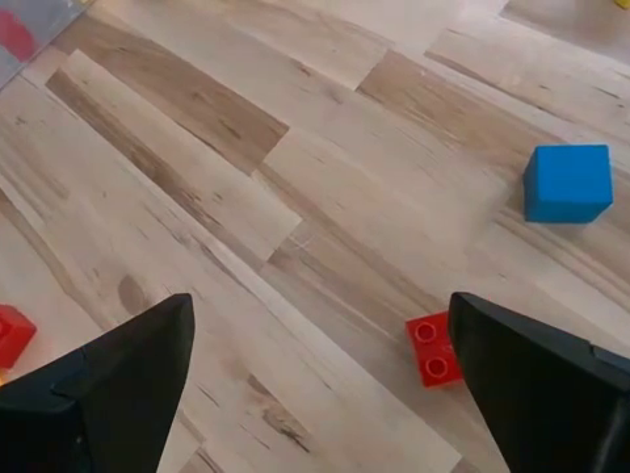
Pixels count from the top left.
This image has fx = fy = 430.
Query: Which way do you tap the blue cube at <568, 183>, right or left in this view, to close the gap between it and the red brick at <431, 348>?
Result: left
Query: Someone behind the camera is looking at the red brick at <431, 348>. Which way should they turn their head to see the blue cube at <568, 183>, right or left?
Result: right
